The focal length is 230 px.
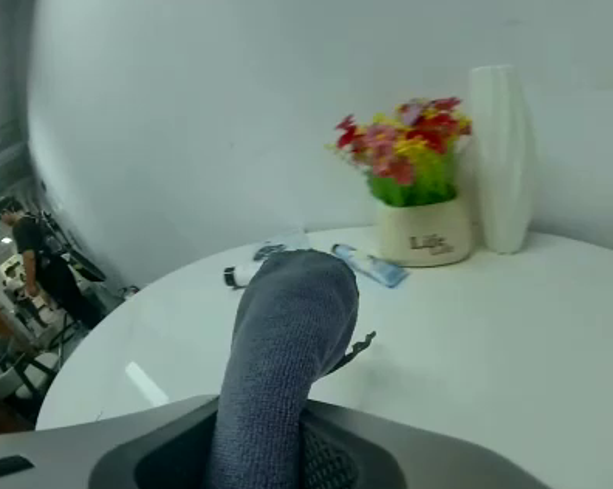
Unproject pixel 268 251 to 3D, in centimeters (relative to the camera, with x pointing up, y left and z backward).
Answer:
(-1.3, 7.4, -45.9)

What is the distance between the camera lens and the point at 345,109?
0.352m

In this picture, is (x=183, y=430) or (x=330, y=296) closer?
(x=183, y=430)

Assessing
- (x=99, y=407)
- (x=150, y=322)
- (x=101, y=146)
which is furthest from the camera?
(x=101, y=146)

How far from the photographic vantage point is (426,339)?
0.206 metres

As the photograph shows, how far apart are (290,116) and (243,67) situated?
0.129 metres

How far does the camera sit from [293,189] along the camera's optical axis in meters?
0.471

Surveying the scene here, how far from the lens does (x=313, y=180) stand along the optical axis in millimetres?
443

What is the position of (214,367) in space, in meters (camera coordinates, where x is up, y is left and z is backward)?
(-0.143, 0.104, -0.233)

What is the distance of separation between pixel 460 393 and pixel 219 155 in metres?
0.574

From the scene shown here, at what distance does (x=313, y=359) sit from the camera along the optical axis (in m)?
0.088

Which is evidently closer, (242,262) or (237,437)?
(237,437)

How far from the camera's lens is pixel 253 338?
89 mm

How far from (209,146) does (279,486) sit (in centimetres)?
58.9

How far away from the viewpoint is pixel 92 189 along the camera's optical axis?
1.001m

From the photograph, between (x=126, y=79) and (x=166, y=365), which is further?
(x=126, y=79)

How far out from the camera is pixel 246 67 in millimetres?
372

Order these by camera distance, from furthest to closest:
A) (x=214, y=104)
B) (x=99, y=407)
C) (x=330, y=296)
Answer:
(x=214, y=104) > (x=99, y=407) > (x=330, y=296)

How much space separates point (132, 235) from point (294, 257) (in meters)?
1.244

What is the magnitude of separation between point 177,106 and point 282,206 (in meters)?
0.356

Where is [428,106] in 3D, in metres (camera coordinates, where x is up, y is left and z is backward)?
(0.151, -0.135, -0.239)

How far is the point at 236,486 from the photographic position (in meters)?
0.051

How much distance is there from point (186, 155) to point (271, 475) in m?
0.660
